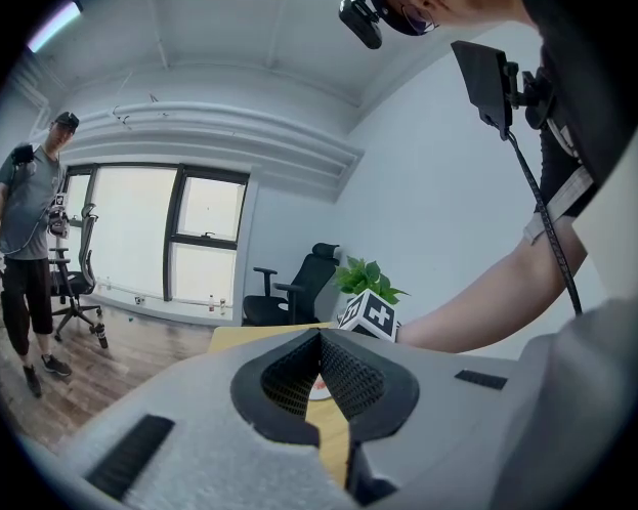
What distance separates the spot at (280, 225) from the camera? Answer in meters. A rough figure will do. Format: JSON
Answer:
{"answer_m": 1.66}
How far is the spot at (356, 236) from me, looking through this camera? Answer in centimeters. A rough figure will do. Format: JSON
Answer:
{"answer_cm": 138}
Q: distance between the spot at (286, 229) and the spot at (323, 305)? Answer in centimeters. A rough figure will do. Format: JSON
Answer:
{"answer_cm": 95}
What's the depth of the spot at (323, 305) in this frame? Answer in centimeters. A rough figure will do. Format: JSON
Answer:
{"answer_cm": 169}
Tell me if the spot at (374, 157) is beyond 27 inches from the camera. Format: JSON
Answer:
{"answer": true}
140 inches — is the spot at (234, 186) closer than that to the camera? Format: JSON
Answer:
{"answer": true}
